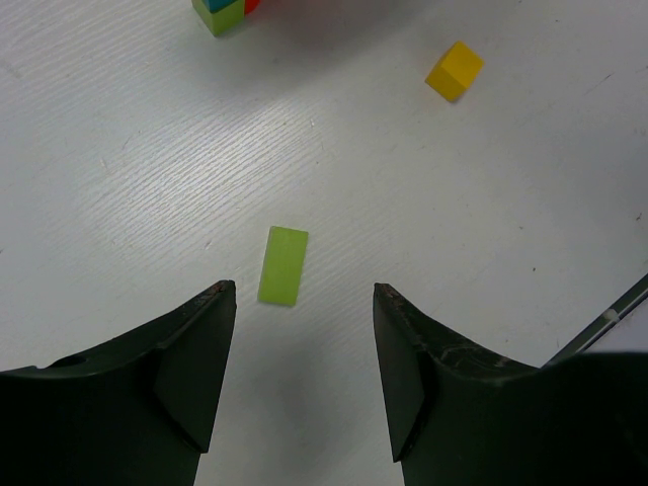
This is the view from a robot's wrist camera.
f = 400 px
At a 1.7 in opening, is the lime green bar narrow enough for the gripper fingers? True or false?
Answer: true
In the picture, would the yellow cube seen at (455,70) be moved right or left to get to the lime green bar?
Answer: left
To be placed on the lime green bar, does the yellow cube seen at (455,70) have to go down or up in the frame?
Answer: down
